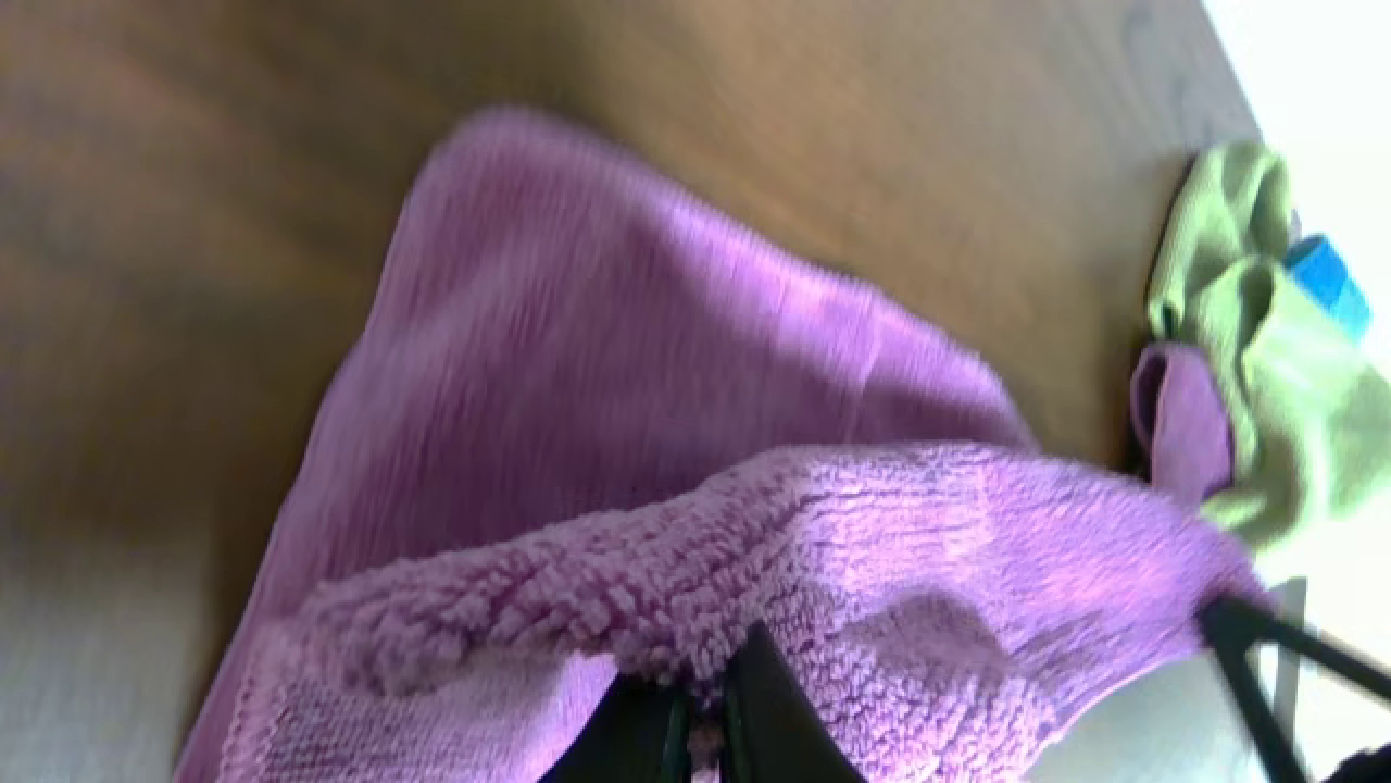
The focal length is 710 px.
How wide is the purple cloth at (1181, 423) from the gripper's point of view? (Unit: inches) Format: JSON

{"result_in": 2.1}

From where this photo was taken, how far away is the purple cloth at (1181, 423)? (Unit: inches) Format: JSON

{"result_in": 15.4}

The purple cloth at (1181, 423) length? (Unit: inches) Format: JSON

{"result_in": 3.8}

